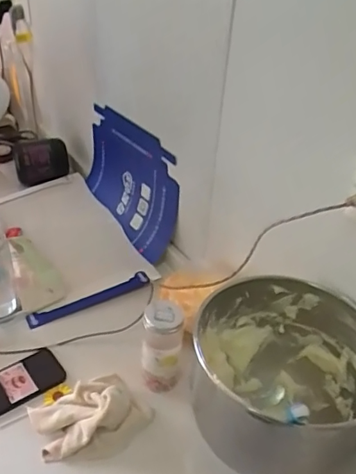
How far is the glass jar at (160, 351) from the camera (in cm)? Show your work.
Endpoints: (164, 300), (159, 392)
Physical size ≈ 14.2 cm
Apparent size = √((164 - 159)² + (392 - 300)²) = 92 px
Focal length ≈ 500 px
Depth = focal length · physical size / apparent size = 500 · 14.2 / 92 = 77.2 cm
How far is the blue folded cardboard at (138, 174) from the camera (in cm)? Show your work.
Endpoints: (94, 104), (155, 263)
Physical size ≈ 37.2 cm
Apparent size = √((155 - 94)² + (263 - 104)²) = 170 px
Depth = focal length · physical size / apparent size = 500 · 37.2 / 170 = 109.4 cm
